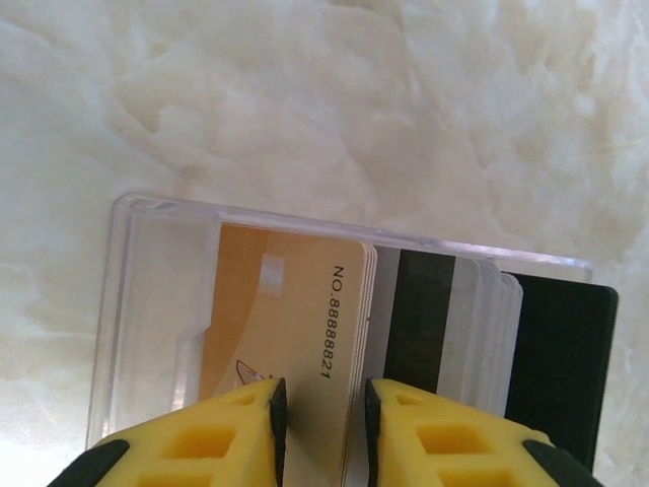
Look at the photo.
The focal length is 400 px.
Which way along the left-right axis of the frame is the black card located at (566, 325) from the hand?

Right.

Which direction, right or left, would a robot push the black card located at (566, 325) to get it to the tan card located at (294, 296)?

Left.

